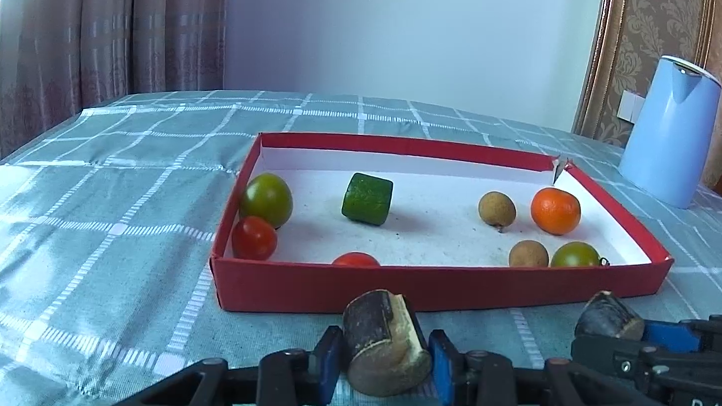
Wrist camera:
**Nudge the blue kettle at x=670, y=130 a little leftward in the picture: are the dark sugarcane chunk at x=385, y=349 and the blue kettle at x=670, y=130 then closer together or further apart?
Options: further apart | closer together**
closer together

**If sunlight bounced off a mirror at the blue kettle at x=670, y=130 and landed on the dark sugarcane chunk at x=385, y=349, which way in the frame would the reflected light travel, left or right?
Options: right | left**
left

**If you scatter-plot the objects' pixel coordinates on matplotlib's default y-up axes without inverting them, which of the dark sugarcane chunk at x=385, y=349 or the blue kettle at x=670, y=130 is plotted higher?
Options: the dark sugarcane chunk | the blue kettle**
the dark sugarcane chunk

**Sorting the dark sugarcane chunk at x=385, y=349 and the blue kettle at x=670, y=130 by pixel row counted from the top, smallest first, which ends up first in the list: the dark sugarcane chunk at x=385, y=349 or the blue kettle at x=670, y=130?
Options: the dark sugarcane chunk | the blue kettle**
the blue kettle

